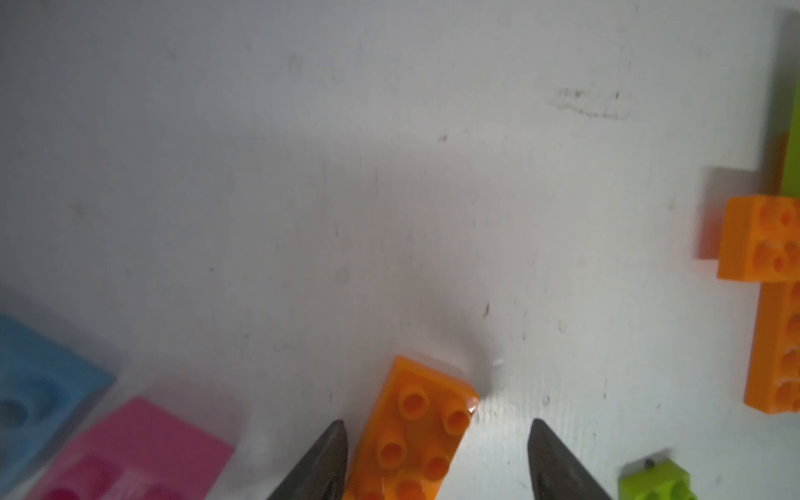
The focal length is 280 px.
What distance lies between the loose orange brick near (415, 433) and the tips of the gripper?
0.2 inches
